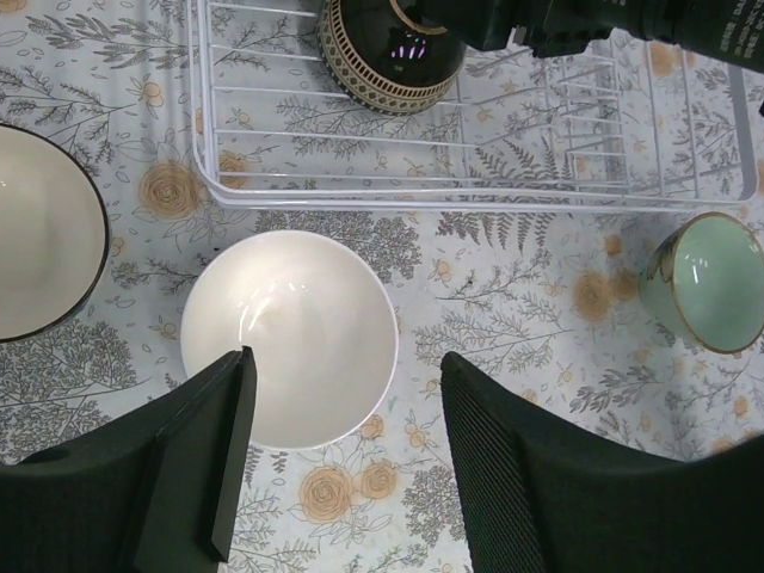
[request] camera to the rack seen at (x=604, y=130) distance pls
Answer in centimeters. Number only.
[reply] 48.5
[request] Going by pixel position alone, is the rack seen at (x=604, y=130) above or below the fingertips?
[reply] above
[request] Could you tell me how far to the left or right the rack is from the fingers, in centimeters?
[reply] right: 24.2
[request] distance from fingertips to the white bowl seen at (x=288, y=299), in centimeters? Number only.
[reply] 17.6
